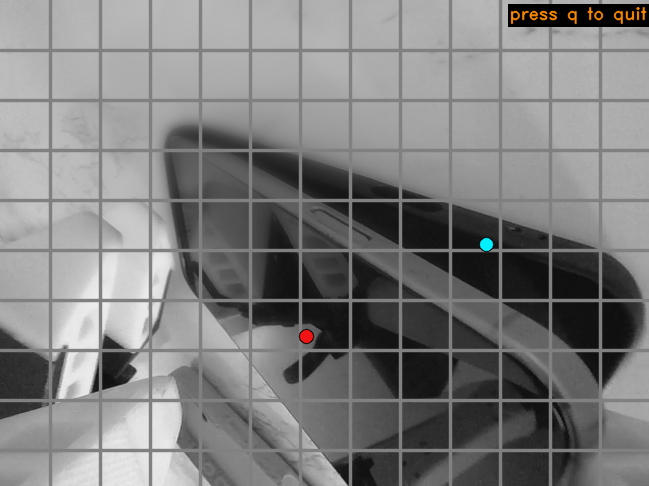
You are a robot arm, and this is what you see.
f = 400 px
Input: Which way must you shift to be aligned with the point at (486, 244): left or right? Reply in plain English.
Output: My answer: right.
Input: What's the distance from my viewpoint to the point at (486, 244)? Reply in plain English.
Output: It's 8.2 centimeters away.
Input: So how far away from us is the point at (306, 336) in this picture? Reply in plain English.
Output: I'd say 12.1 centimeters.
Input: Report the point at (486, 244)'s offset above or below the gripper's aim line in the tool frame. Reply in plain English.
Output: Move 3.8 centimeters up.
